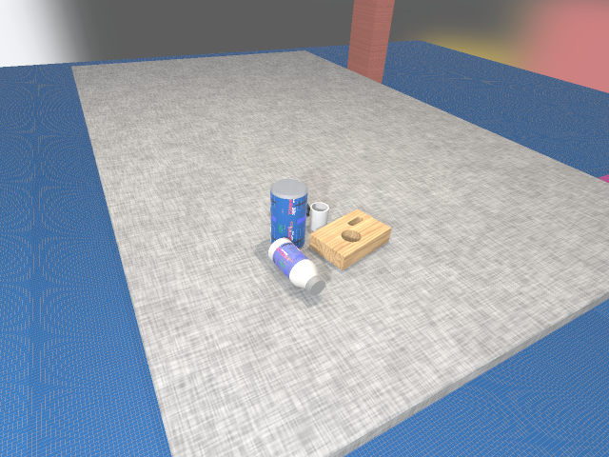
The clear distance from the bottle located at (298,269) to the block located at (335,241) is 4.3 centimetres.
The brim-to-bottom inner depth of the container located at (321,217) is 4.4 centimetres.
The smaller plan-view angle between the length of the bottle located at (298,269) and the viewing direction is 37 degrees.
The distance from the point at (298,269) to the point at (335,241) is 11.4 centimetres.
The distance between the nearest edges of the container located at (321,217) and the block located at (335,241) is 1.8 centimetres.
